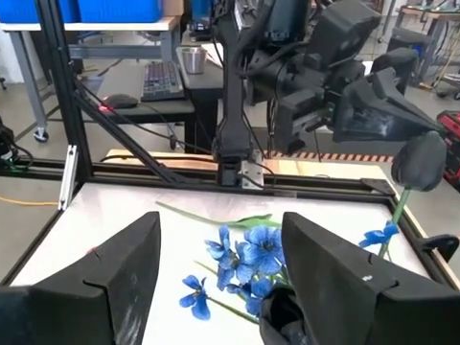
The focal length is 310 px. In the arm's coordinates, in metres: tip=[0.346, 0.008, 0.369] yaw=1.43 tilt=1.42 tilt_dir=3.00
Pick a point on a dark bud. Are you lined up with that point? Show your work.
Dark bud: at (418, 160)
Where the gripper would land if lowered straight down: below the picture
Gap right in the picture ~ 0.182 m
Gap up in the picture ~ 0.150 m
Picture right, in the arm's axes = (cos(yaw), sin(yaw)) = (cos(1.43), sin(1.43)) = (0.140, 0.990)
Picture up, in the arm's axes = (-sin(yaw), cos(yaw)) = (-0.990, 0.140)
Move = gap right * picture right + gap up * picture up = 0.182 * (0.140, 0.990) + 0.150 * (-0.990, 0.140) = (-0.123, 0.201) m
Target = tip + move = (0.346, 0.008) + (-0.123, 0.201) = (0.223, 0.209) m
Length of the move = sqrt((-0.123)**2 + 0.201**2) = 0.236 m
Lined up (within 0.02 m)? 0.236 >= 0.02, so no
